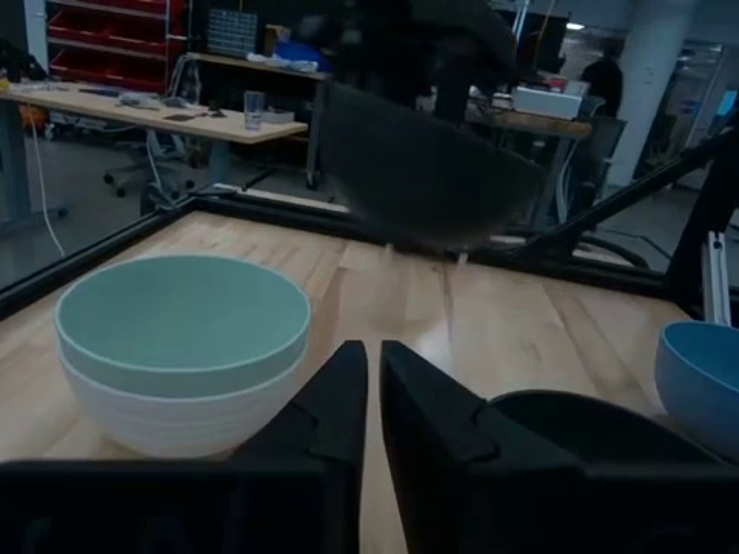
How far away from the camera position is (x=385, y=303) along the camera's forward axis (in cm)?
57.5

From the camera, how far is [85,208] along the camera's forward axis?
3468 mm

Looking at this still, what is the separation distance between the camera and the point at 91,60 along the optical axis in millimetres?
4375

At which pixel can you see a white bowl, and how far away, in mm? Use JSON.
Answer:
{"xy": [182, 403], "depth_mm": 248}

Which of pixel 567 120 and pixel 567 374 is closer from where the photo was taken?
pixel 567 374

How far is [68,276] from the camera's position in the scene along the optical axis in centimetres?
49.0

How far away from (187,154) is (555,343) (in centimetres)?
377.5

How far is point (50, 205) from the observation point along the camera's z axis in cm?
341.2

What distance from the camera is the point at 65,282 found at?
483mm

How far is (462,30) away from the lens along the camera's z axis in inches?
11.85

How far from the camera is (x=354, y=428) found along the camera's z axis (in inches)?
2.65

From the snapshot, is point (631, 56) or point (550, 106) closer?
point (550, 106)

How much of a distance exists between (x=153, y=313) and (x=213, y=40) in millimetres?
4772

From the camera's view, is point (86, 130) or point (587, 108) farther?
point (86, 130)

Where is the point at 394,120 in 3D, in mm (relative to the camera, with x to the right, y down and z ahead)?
(13, -82, 264)

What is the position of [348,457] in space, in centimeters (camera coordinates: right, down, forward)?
(-0.3, 2.2, 6.0)

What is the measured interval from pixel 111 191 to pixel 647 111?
190.51 inches

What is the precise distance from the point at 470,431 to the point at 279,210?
2.540ft
